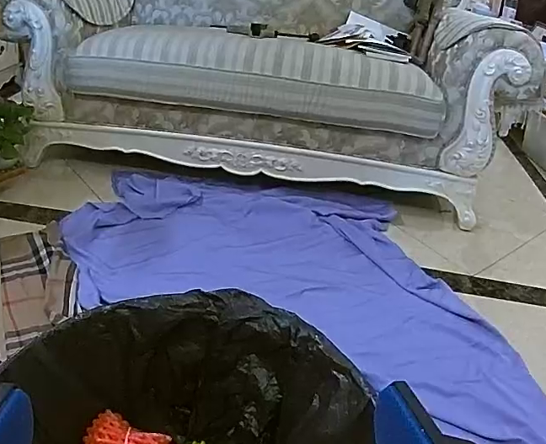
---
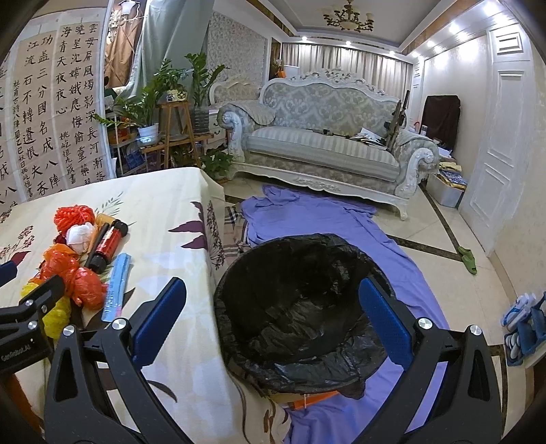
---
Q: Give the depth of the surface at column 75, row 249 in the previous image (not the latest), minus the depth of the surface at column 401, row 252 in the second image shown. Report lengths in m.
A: 0.18
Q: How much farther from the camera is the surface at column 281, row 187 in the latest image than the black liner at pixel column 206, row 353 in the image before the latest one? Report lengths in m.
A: 1.37
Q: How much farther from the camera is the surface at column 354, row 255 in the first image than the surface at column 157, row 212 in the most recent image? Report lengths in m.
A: 1.18
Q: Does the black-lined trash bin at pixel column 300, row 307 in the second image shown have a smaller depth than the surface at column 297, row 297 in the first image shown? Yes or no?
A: Yes
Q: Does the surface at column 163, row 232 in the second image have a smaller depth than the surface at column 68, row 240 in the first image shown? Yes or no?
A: Yes
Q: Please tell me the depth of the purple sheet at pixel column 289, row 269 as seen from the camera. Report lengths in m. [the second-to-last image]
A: 1.39
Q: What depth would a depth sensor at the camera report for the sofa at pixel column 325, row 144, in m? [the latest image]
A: 1.49
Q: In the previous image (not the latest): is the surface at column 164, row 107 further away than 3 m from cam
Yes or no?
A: No
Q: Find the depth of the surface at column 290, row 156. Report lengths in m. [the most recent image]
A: 1.59
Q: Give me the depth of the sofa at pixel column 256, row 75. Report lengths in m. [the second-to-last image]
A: 1.55
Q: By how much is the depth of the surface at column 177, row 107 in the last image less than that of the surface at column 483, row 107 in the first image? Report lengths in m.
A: 0.27
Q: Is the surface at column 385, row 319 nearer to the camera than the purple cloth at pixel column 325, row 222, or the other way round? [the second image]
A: surface at column 385, row 319
